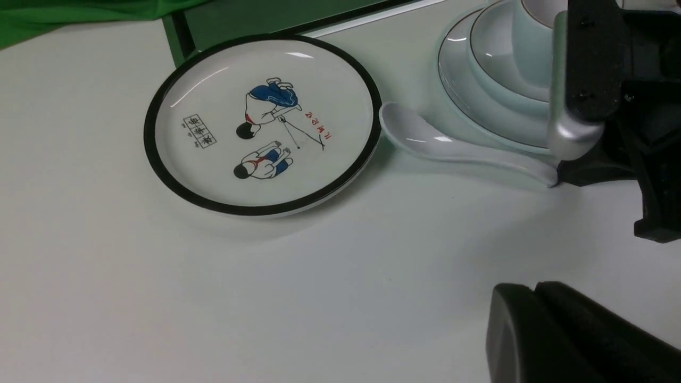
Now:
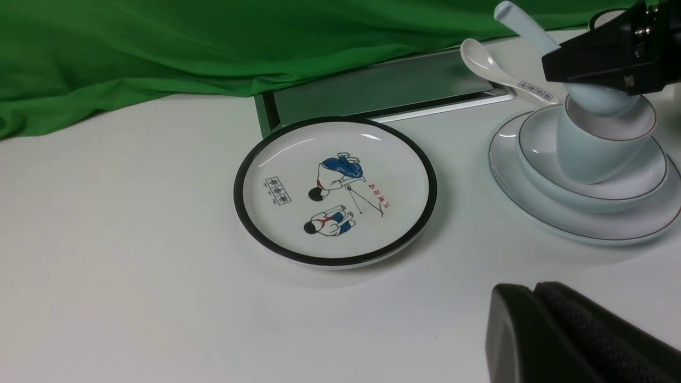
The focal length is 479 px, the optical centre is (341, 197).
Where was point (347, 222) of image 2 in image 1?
[283, 161]
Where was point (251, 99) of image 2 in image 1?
[158, 22]
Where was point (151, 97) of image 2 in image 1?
[38, 31]
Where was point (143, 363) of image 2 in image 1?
[63, 348]
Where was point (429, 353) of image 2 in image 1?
[385, 297]
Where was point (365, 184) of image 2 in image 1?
[302, 113]
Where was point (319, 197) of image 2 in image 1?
[249, 134]
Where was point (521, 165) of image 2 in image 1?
[474, 73]
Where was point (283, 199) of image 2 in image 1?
[206, 140]
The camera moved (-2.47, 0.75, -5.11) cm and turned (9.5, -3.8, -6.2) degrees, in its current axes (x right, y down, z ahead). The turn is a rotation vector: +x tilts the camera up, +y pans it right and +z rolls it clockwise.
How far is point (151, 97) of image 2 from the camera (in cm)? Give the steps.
In image 1: (38, 31)
Lens distortion: small
Without the rotation = (38, 31) rotated by (-9.5, 3.8, 6.2) degrees = (107, 93)
Shift in x = 107 - 151 = -44 px
Pixels from centre = 107 - 341 = -234 px
Depth = (focal length · move right - pixels from centre · move ahead) / shift = (479 · (-2.47) - (-234) · (-5.11)) / (-44) = (-1183.13 - 1195.74) / (-44) = -2378.87 / (-44) = 54.1 cm
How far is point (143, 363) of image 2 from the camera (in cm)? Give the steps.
In image 1: (63, 348)
Lens distortion: small
Without the rotation = (63, 348) rotated by (-9.5, 3.8, 6.2) degrees = (69, 402)
Shift in x = 69 - 143 = -74 px
Pixels from centre = 69 - 341 = -272 px
Depth = (focal length · move right - pixels from centre · move ahead) / shift = (479 · (-2.47) - (-272) · (-5.11)) / (-74) = (-1183.13 - 1389.92) / (-74) = -2573.05 / (-74) = 34.8 cm
